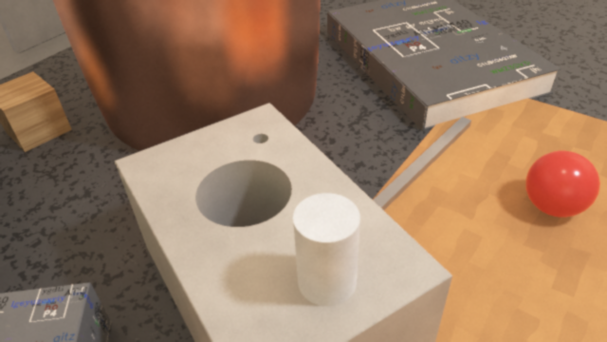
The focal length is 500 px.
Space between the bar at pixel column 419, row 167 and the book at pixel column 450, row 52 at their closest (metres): 0.004 m
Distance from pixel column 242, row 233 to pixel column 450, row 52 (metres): 0.305 m
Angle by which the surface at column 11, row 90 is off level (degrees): 0°
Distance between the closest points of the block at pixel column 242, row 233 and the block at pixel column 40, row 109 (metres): 0.163 m
